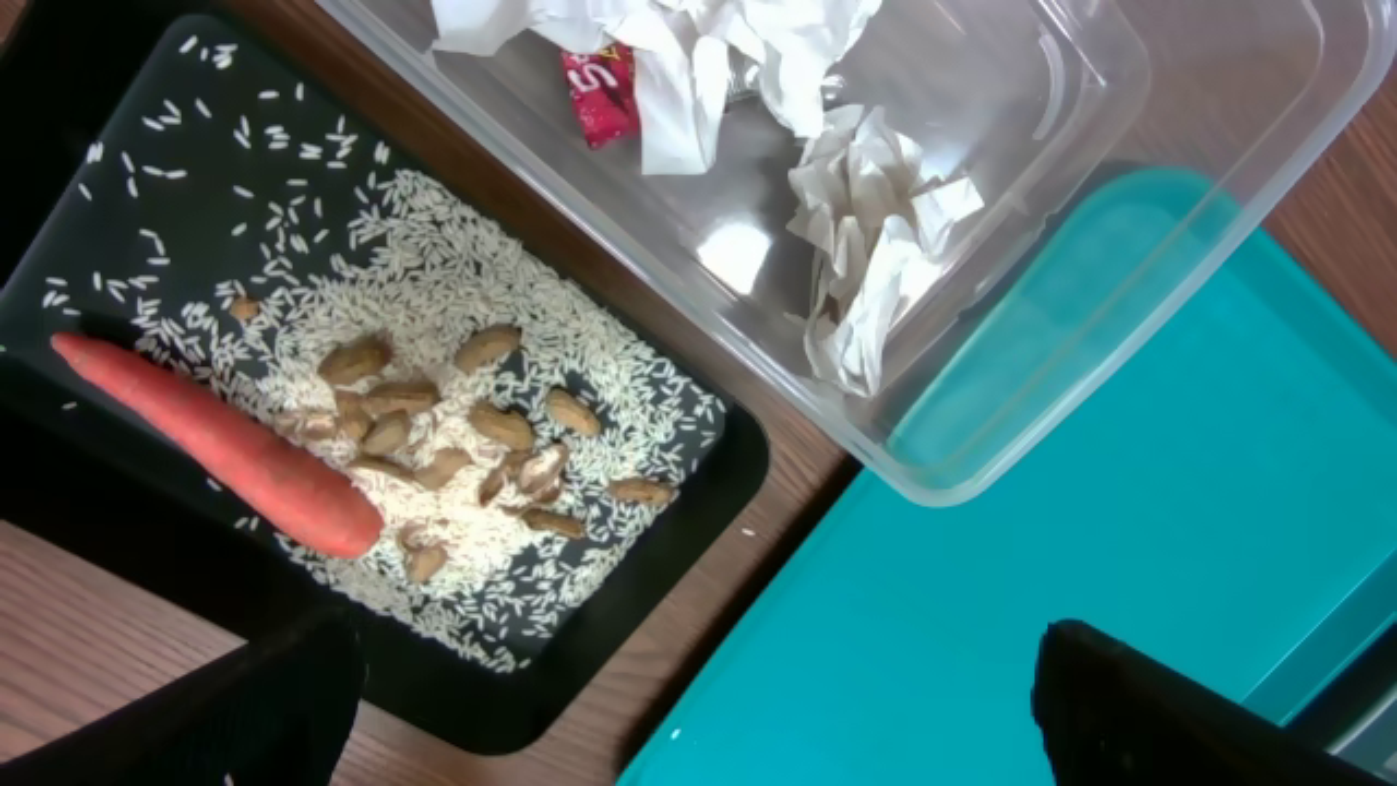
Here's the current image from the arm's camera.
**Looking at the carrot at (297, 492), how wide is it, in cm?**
Best guess: 2.2 centimetres.

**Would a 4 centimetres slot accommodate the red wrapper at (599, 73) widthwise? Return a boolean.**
true

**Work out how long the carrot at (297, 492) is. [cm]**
It comes to about 13.3 centimetres.

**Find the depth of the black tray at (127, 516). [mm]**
It's 271 millimetres away.

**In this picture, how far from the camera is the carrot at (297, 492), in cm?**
About 26.9 centimetres.

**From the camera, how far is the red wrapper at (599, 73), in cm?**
Estimated at 22.4 centimetres.

